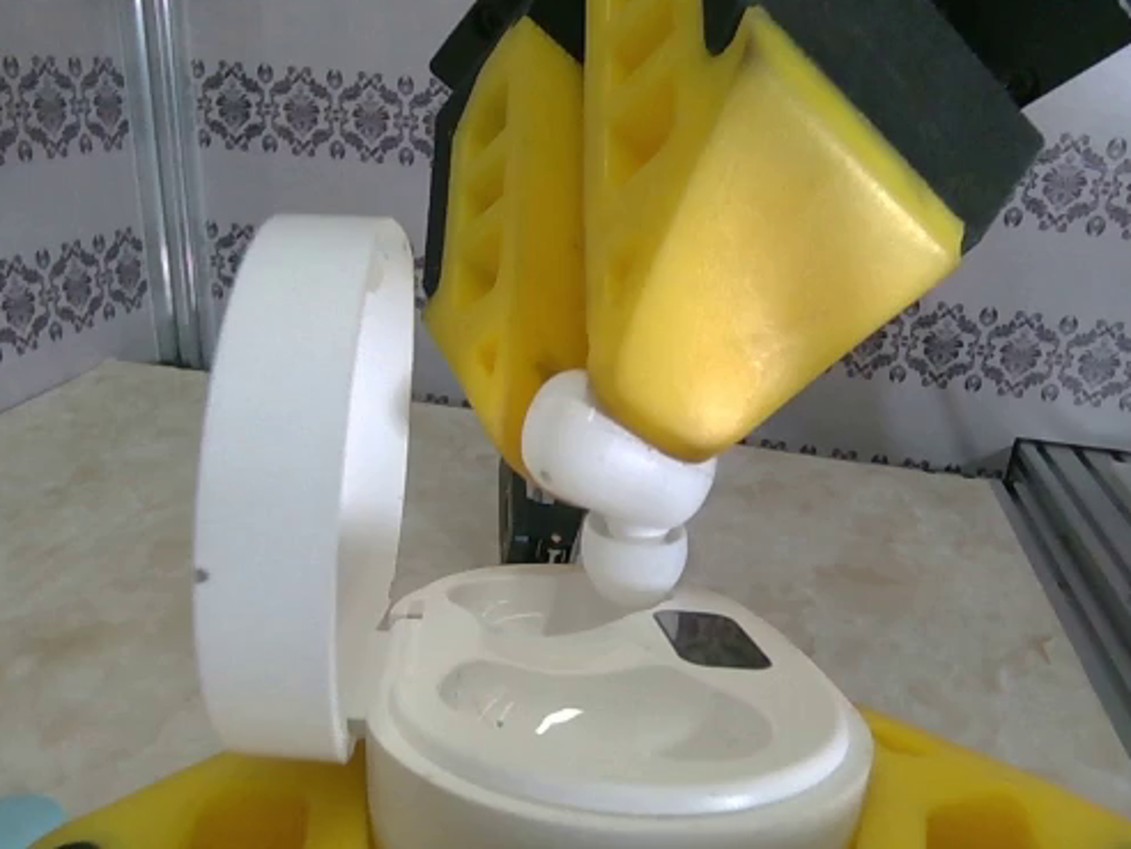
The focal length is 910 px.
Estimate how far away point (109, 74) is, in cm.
70.0
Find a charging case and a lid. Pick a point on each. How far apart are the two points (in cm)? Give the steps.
Charging case: at (610, 785), depth ≈ 5.5 cm
Lid: at (299, 502), depth ≈ 5.6 cm
Difference in the image plane ≈ 2.6 cm
Depth difference = 5.6 − 5.5 = 0.1 cm
Distance = √(difference in the image plane² + depth difference²) = √(2.6² + 0.1²) = 2.6 cm
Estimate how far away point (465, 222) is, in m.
0.121
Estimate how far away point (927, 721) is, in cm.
40.8
